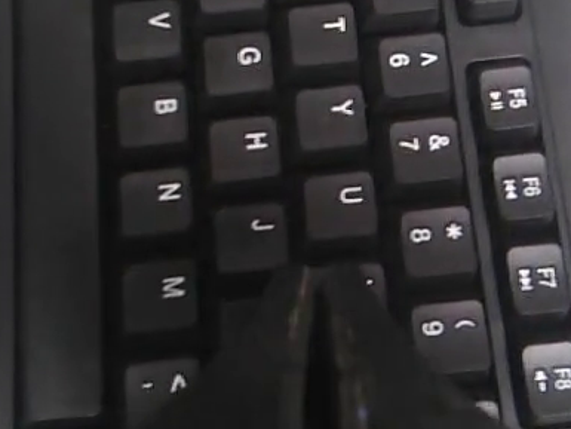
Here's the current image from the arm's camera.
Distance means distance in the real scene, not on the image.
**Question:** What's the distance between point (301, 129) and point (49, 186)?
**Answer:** about 5.4cm

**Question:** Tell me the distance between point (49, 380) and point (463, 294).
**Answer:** about 8.5cm

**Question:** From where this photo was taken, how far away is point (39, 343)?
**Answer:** about 15.2cm

